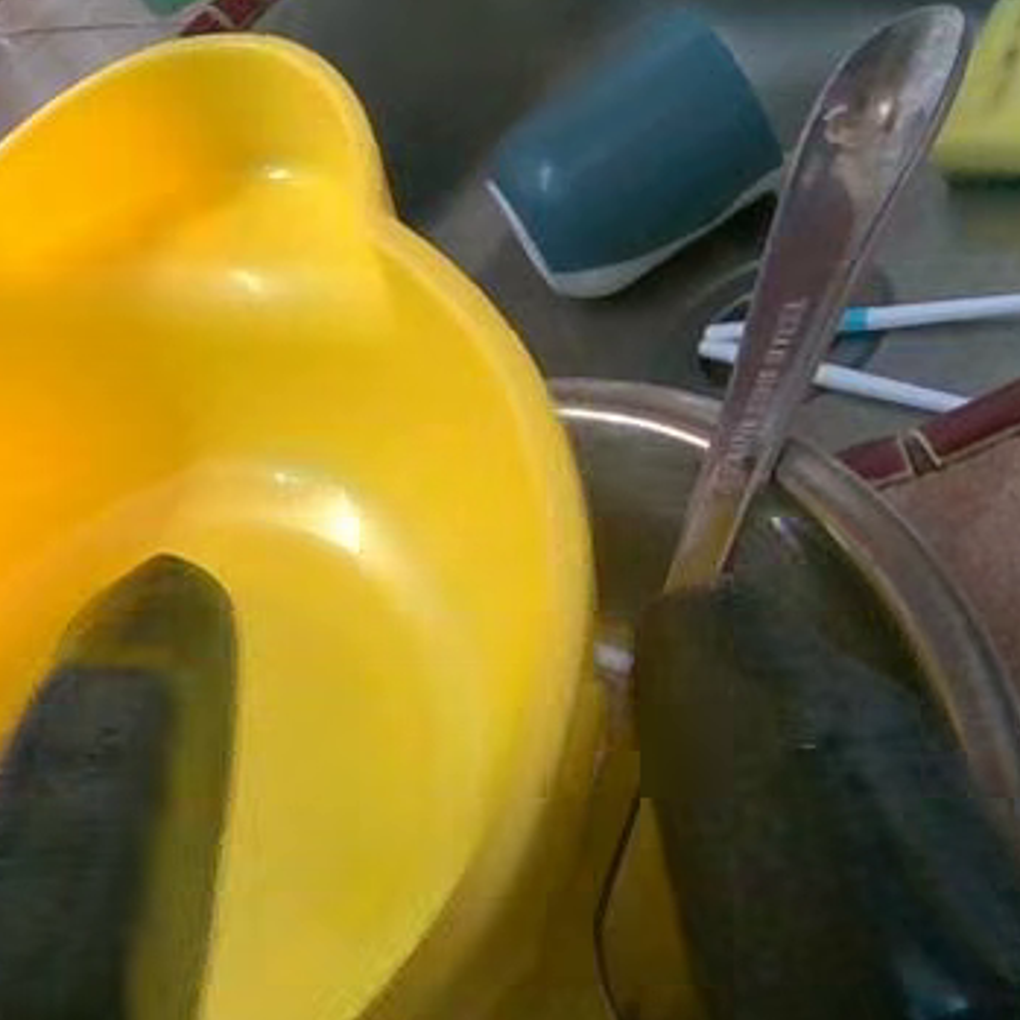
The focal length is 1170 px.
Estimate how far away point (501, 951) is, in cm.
8.2
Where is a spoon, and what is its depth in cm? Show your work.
Position in the image: (828, 241)
Opposite edges: (686, 509), (930, 6)
Size in the image = √((930 - 686)² + (509 - 6)²) = 559 px
True size ≈ 7.3 cm
Depth = focal length × true size / size in the image = 1170 × 7.3 / 559 = 15.3 cm
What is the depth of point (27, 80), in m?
0.587
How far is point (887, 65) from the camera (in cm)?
15.0
